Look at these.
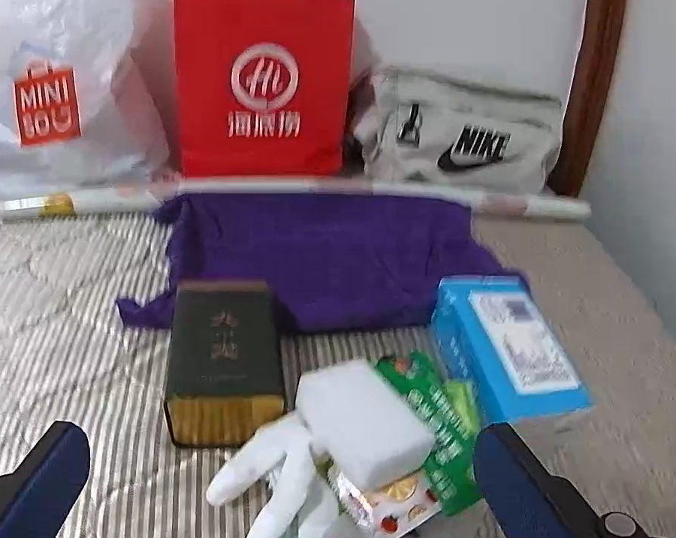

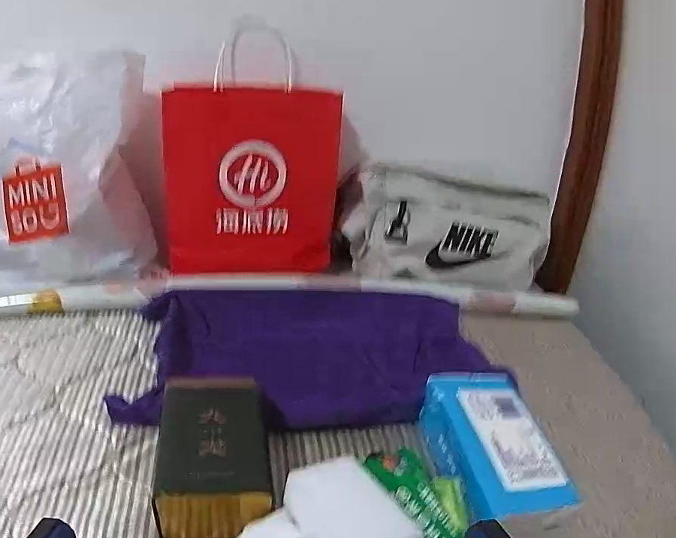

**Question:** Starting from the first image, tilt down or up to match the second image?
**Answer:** up

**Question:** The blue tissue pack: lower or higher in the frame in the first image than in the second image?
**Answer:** higher

